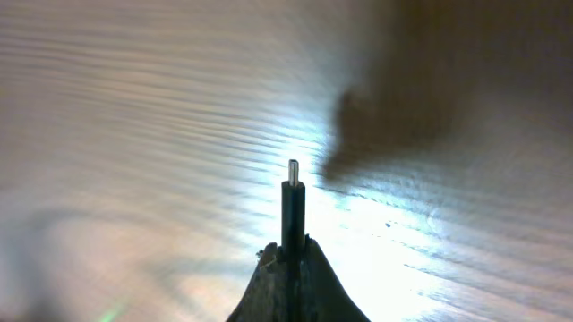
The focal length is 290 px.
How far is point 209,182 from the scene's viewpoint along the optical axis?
0.14 m

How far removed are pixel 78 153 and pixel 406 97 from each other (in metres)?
0.17

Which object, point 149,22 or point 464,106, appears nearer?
point 464,106

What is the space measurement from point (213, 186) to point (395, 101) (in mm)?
86

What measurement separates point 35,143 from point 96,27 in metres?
0.09

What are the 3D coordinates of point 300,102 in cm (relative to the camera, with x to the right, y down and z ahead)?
(0.6, -2.1, 10.7)

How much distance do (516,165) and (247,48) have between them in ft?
0.32

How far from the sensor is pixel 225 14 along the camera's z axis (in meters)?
0.10

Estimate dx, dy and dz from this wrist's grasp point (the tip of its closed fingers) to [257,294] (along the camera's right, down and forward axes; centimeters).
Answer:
(-0.6, -0.5, -3.1)

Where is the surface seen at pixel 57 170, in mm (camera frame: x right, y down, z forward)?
(-137, 7, 174)

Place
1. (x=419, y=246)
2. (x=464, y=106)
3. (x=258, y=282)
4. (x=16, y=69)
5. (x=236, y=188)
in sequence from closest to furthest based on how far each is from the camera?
(x=258, y=282) → (x=464, y=106) → (x=419, y=246) → (x=236, y=188) → (x=16, y=69)

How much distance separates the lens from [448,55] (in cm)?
8.6

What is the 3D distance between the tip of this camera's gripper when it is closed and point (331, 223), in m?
0.03

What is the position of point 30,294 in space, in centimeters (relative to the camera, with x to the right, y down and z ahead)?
(-22.2, 11.9, 25.3)

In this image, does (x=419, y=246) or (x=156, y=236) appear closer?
(x=419, y=246)

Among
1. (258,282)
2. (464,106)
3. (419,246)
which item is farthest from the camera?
(419,246)

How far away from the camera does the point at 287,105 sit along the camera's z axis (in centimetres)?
10.9

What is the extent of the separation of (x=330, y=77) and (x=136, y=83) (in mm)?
88

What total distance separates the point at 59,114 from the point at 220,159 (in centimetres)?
10.0

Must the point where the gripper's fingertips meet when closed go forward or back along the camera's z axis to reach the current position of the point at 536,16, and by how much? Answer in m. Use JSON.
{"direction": "back", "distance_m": 0.019}

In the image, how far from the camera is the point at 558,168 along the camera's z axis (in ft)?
0.28

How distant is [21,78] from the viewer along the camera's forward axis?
0.15 meters

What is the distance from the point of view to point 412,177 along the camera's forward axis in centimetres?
10.2

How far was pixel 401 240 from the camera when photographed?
0.11m

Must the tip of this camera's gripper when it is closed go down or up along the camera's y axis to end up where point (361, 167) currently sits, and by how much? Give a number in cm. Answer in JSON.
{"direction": "up", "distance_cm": 3.2}

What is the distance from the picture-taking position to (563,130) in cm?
8.3

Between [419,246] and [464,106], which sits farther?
[419,246]
